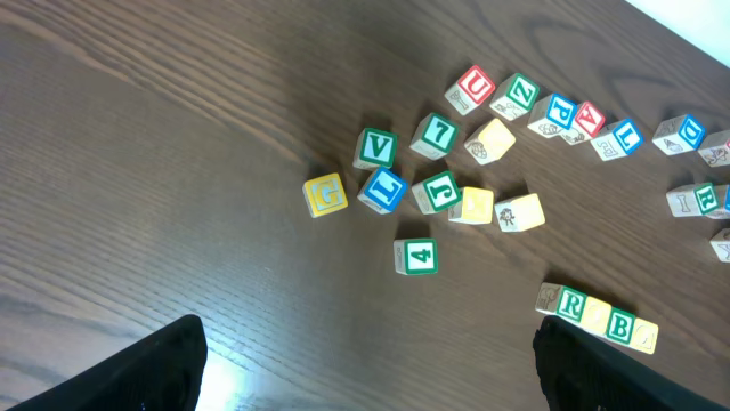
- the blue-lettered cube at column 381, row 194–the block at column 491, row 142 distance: 119 millimeters
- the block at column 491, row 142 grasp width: 40 millimeters
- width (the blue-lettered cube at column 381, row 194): 34 millimeters
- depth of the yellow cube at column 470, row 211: 338 millimeters
